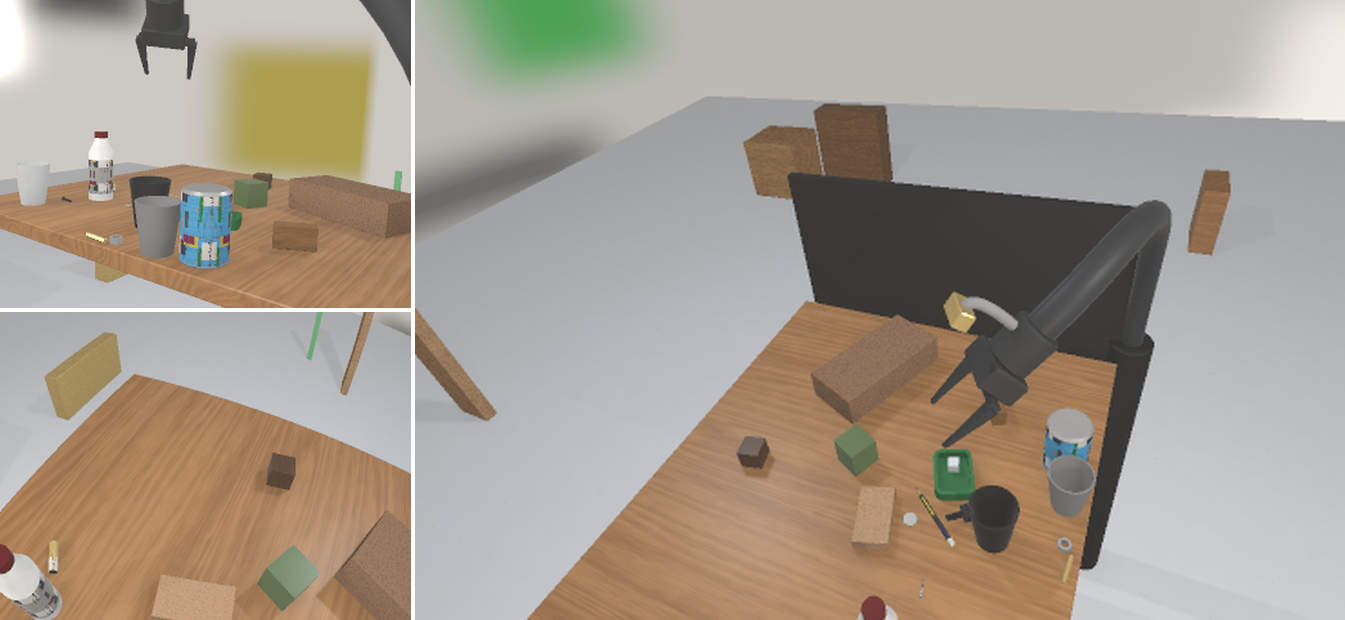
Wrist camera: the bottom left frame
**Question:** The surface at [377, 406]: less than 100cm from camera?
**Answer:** No

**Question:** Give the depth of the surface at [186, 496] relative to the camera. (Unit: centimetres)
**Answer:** About 53.8cm

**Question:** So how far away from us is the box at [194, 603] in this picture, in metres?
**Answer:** About 0.398m

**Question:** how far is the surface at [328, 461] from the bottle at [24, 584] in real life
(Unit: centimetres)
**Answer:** About 55.8cm

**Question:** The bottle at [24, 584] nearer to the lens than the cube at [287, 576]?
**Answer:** Yes

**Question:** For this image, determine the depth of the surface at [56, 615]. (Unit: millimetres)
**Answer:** About 385mm

